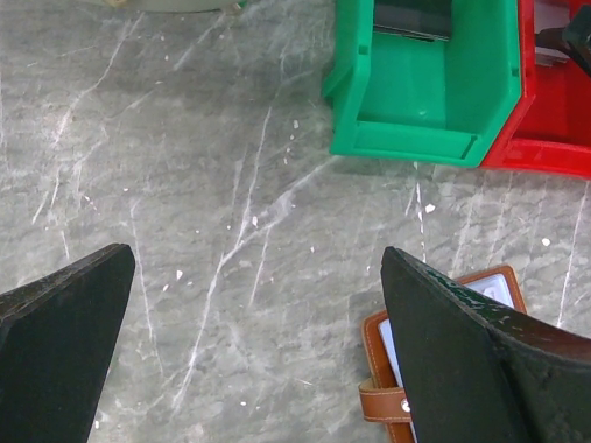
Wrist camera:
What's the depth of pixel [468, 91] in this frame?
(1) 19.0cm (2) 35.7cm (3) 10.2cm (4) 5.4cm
2
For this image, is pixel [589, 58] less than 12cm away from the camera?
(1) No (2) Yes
1
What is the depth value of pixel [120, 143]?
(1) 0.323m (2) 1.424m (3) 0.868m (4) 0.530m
1
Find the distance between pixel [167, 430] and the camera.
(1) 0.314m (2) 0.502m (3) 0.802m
1
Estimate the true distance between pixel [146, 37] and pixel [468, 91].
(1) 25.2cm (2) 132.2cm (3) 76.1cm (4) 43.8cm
1
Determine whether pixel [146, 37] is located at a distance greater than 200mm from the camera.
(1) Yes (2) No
1
